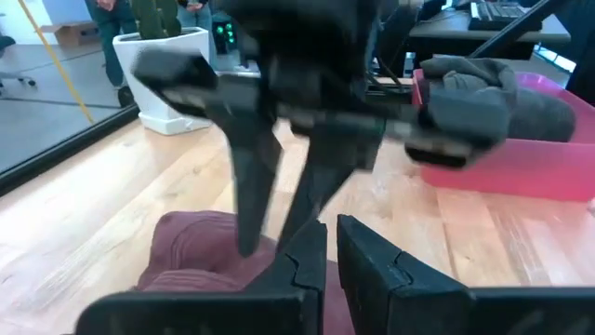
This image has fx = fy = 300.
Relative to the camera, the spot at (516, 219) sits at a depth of 29.1 cm.
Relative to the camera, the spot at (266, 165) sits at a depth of 16.0 cm.
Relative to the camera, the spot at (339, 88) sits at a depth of 13.5 cm.
